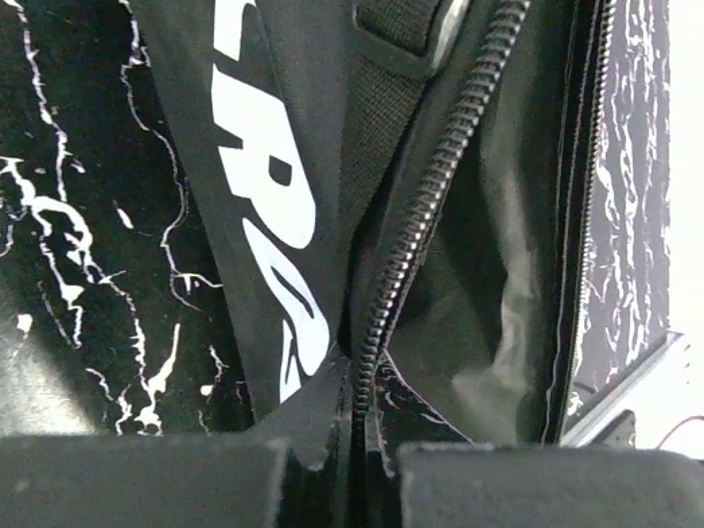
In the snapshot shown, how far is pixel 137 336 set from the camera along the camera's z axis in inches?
9.76

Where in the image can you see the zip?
[465, 127]

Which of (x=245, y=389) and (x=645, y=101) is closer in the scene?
(x=245, y=389)

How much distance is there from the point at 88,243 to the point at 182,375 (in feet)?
0.26

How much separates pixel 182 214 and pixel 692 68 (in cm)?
67.2

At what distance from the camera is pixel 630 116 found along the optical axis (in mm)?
558

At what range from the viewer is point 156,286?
252 mm

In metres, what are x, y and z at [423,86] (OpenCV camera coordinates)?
(0.012, -0.030, 0.091)

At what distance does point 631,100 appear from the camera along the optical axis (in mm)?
557

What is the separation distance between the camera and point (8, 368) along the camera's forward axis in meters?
0.22

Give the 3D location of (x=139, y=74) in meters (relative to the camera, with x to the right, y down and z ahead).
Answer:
(-0.095, -0.085, 0.239)

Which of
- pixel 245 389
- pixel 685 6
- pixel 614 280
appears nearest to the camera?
pixel 245 389

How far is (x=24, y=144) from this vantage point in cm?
21.4

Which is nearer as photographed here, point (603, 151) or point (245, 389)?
point (245, 389)

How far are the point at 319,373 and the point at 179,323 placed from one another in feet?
0.56

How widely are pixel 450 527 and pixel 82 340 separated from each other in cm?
23.9

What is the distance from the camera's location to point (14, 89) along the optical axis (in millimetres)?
210

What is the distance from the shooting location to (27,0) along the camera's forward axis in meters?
0.21
